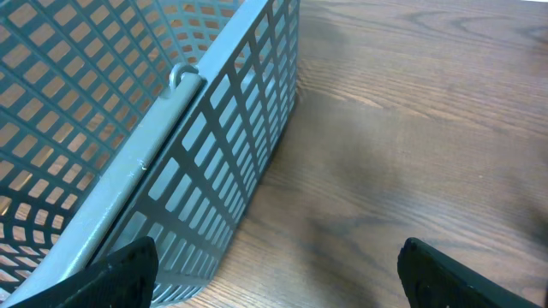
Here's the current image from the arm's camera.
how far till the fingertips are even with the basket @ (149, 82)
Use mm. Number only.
383
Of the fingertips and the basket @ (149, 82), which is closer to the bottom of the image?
the fingertips
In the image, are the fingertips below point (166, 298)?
no
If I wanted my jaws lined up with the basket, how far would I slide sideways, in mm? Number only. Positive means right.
-206
